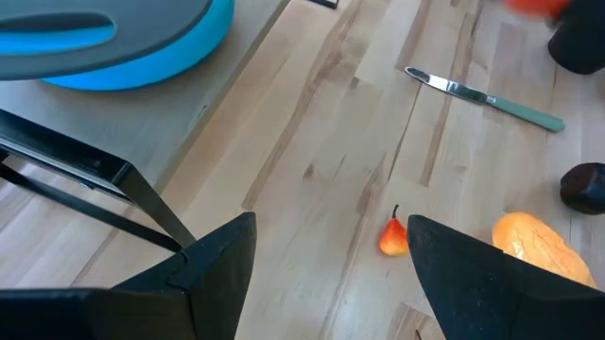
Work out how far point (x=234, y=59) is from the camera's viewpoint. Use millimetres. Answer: Depth: 198 mm.
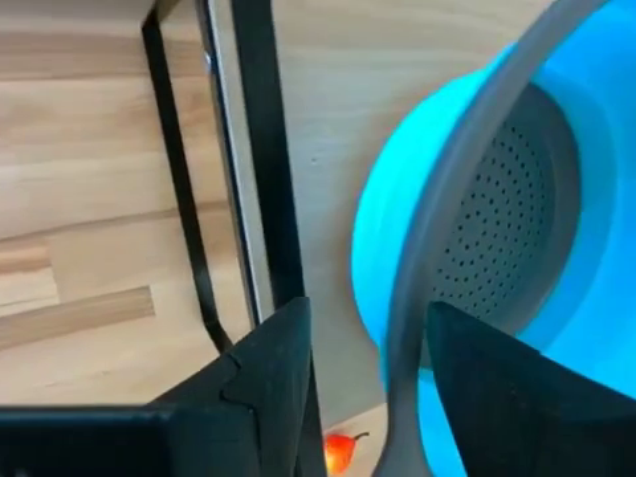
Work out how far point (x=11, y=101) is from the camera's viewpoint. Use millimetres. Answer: Depth: 235 mm.
